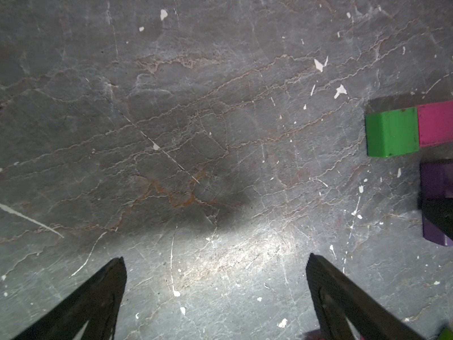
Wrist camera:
Does the TCP fall short of the long pink block located at (437, 119) after 6.9 inches along its heading?

No.

Check whether the green block located at (391, 126) lies right of the TCP.

Yes.

which direction should the robot hand go, and how much, to face the long pink block located at (437, 119) straight on
(Unit: inches)

Right 6 inches and up 2 inches.

How far ahead of your fingertips is the green block located at (391, 126), counting only the way the gripper faces in inches?

Roughly 3 inches.

